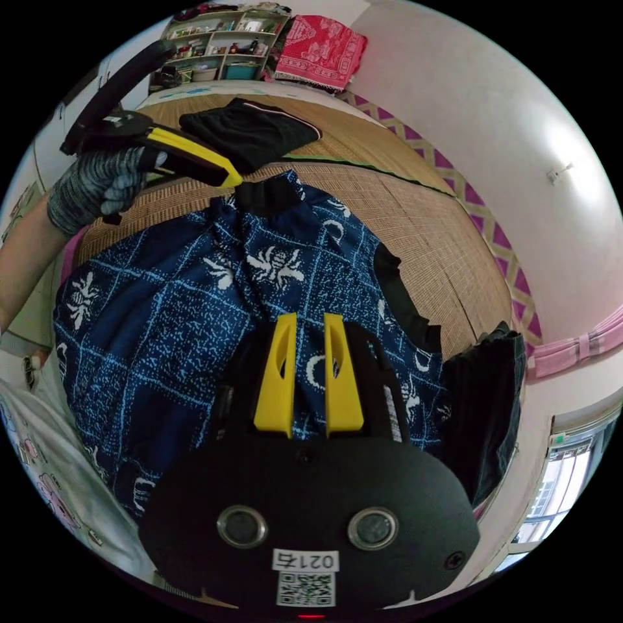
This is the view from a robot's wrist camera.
From the viewpoint of this photo, the surface at [180, 422] is 5.5 inches away.
The estimated depth of the surface at [231, 269] from the camera is 8.5 inches.
Seen from the camera, the surface at [241, 330] lies at a depth of 7.9 inches.
The camera depth at the surface at [182, 429] is 5.4 inches.
From the viewpoint of this photo, the surface at [219, 205] is 8.5 inches away.
The camera depth at the surface at [243, 211] is 9.0 inches.
The direct distance between the surface at [180, 422] and the surface at [228, 349] works out to 3.8 inches.
Taking depth into account, the surface at [219, 205] and the surface at [243, 211] are 1.5 inches apart.
